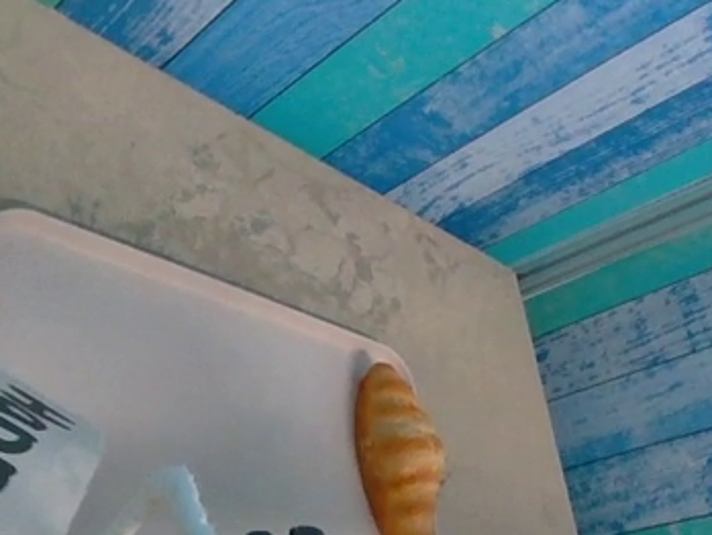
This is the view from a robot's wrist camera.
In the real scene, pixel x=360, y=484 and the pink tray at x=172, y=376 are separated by 17.7 centimeters, point to point.
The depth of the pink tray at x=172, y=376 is 47.2 centimeters.
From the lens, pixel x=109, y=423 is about 42.3 centimeters away.
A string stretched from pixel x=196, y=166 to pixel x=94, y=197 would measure 10.6 centimeters.
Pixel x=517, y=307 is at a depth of 92.6 centimeters.
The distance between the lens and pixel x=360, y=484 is 57.3 centimeters.
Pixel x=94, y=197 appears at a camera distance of 48.3 centimeters.
